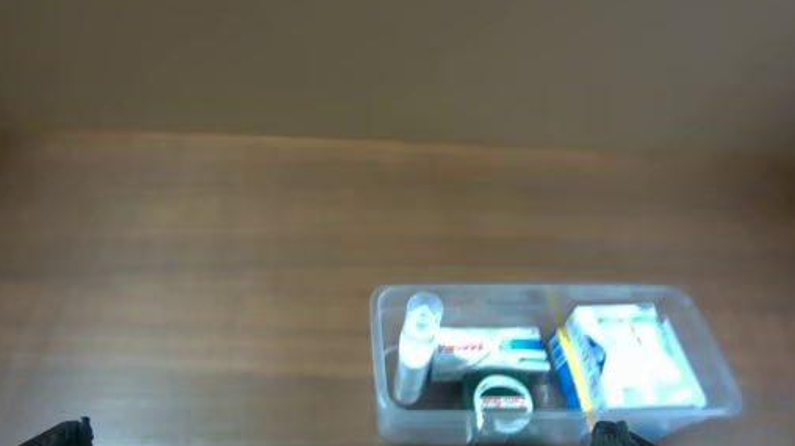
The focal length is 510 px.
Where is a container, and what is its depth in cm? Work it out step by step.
Position in the image: (437, 421)
Opposite edges: (556, 285), (556, 443)
Size in the image = 443 − 285 = 158 px
Physical size ≈ 15.4 cm
Distance = focal length × physical size / size in the image = 510 × 15.4 / 158 = 49.7 cm
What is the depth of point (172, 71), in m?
0.662
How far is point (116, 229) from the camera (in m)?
0.637
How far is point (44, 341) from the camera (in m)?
0.539
